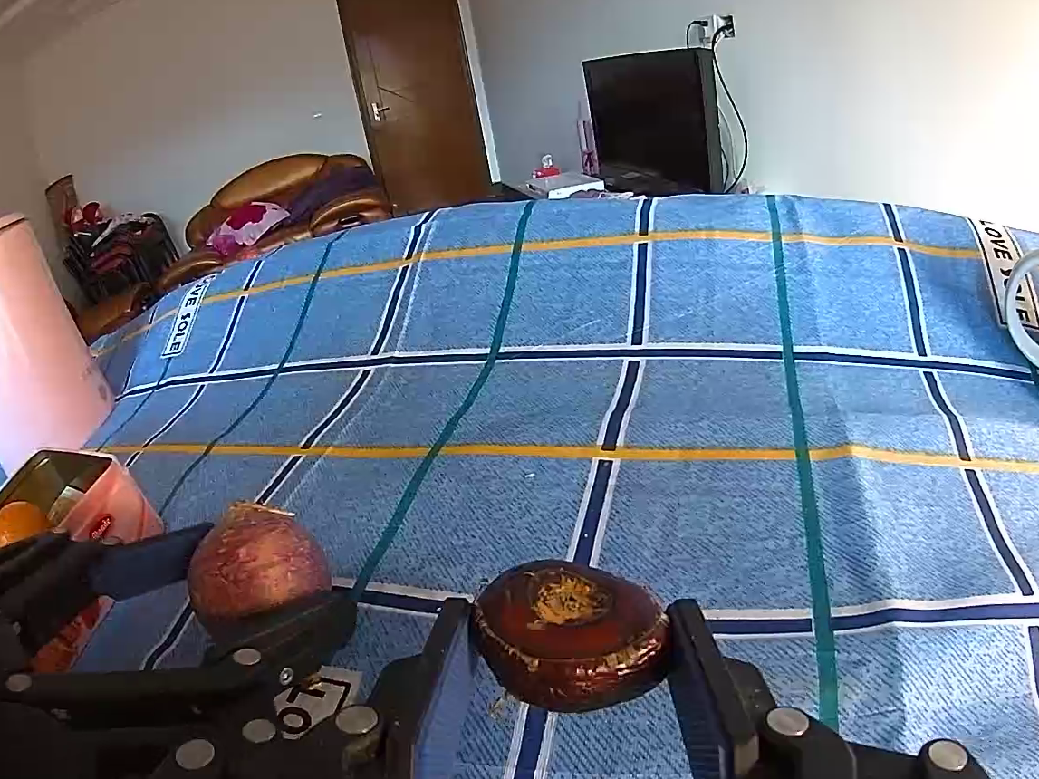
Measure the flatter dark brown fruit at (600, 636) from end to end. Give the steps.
Physical size ≈ 3.8 cm
Edge pixels: (476, 636), (668, 636)
Size in the image = 668 - 476 = 192 px
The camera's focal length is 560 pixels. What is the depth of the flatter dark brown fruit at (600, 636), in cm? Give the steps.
Distance from the camera = focal length · physical size / size in the image = 560 · 3.8 / 192 = 11.1 cm
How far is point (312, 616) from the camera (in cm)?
14.4
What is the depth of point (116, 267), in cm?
263.2
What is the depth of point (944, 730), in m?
0.112
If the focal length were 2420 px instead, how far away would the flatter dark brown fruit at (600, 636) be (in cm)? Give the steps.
Distance from the camera = focal length · physical size / size in the image = 2420 · 3.8 / 192 = 47.9 cm
